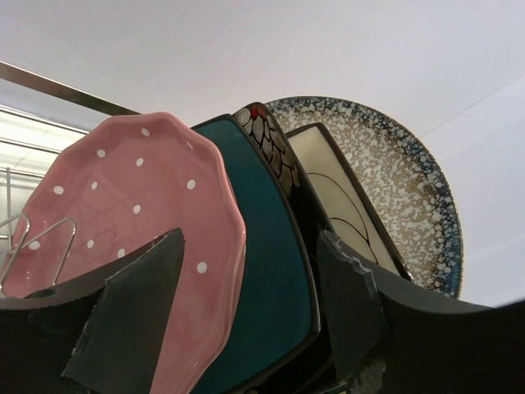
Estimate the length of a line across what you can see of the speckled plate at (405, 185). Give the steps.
Real size ≈ 18.5 cm
Opposite edges: (319, 97), (462, 263)
Apparent size = √((462 − 319)² + (263 − 97)²) = 219 px
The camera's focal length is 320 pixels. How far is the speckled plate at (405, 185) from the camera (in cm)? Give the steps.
Depth = focal length × real size ÷ apparent size = 320 × 18.5 ÷ 219 = 27.0 cm
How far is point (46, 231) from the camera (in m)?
0.223
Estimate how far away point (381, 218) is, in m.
0.268
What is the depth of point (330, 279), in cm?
11.8
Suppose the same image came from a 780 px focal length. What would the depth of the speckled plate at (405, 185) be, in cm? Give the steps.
Depth = focal length × real size ÷ apparent size = 780 × 18.5 ÷ 219 = 65.9 cm
